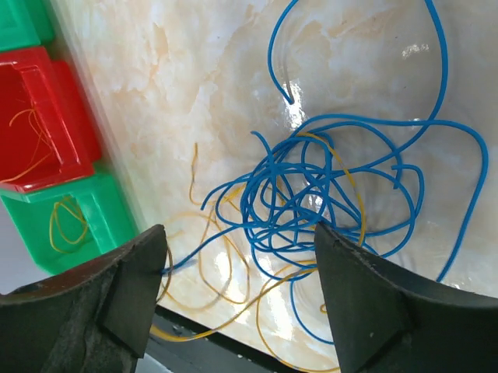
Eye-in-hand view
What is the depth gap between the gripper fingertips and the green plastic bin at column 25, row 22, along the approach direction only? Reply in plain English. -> The gripper's remaining advance to be level with the green plastic bin at column 25, row 22 is 7 inches.
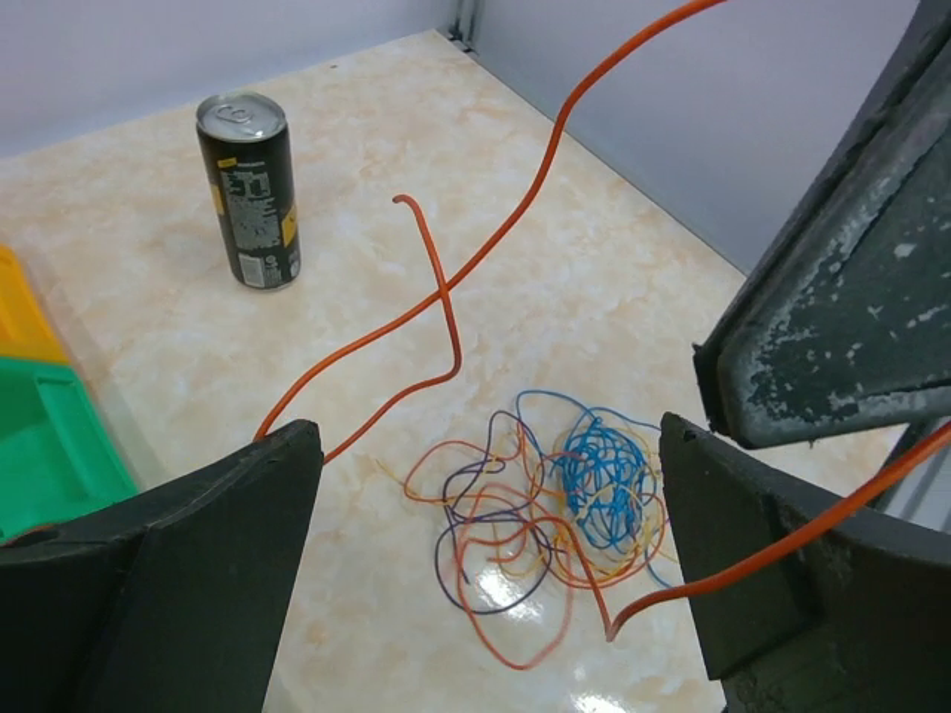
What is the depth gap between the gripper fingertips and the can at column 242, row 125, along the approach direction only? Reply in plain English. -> The gripper's remaining advance to be level with the can at column 242, row 125 is 11 inches.
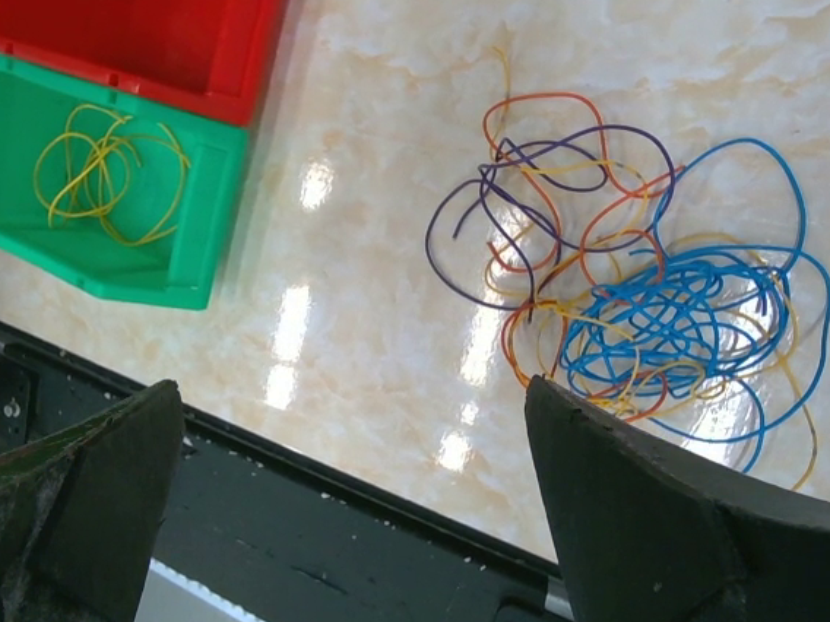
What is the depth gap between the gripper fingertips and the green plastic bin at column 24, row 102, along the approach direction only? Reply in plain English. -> The gripper's remaining advance to be level with the green plastic bin at column 24, row 102 is 11 inches.
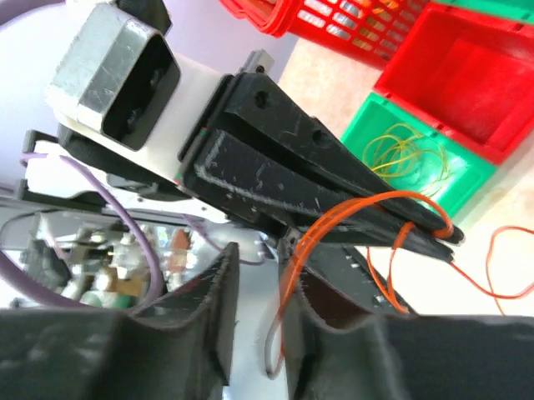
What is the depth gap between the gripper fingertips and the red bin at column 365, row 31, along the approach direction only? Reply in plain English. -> The gripper's remaining advance to be level with the red bin at column 365, row 31 is 16 inches.
